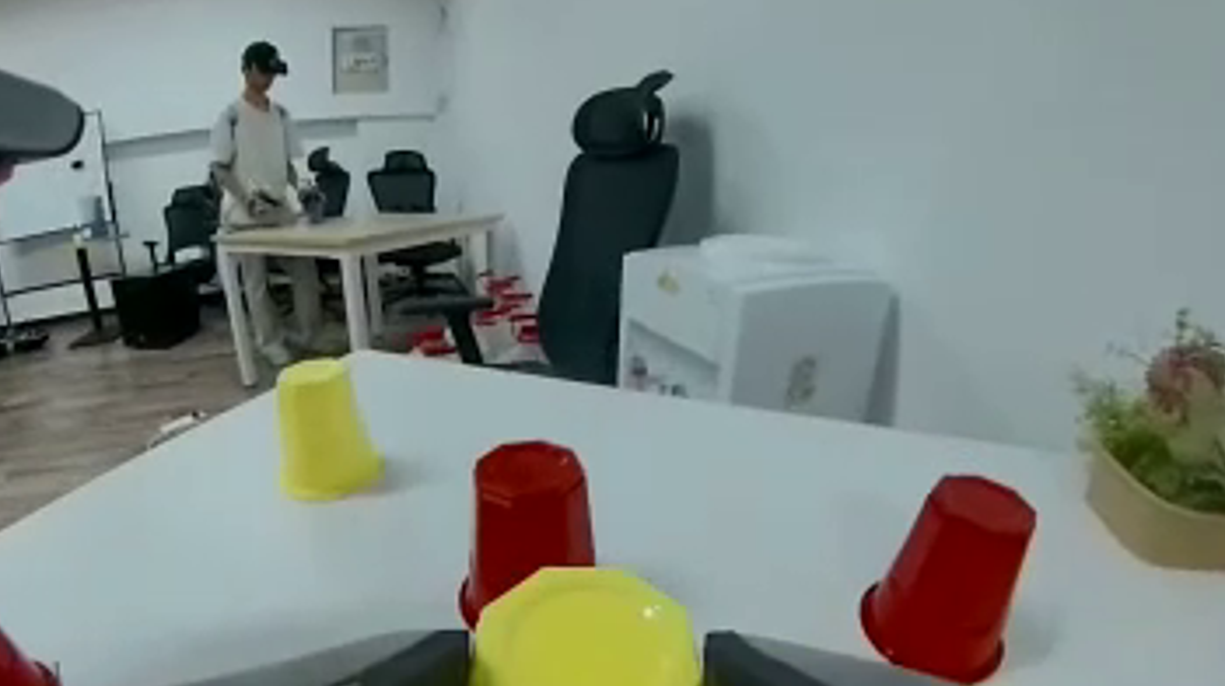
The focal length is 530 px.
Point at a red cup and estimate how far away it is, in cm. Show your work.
Pixel: (530, 491)
Edges: (474, 533), (589, 533)
Span in the image = 589 - 474 = 115 px
Real span ≈ 4.9 cm
Distance = focal length · real span / span in the image = 530 · 4.9 / 115 = 22.6 cm
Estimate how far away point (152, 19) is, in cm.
303.2
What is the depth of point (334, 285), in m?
3.884
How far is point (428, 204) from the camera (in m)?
3.830
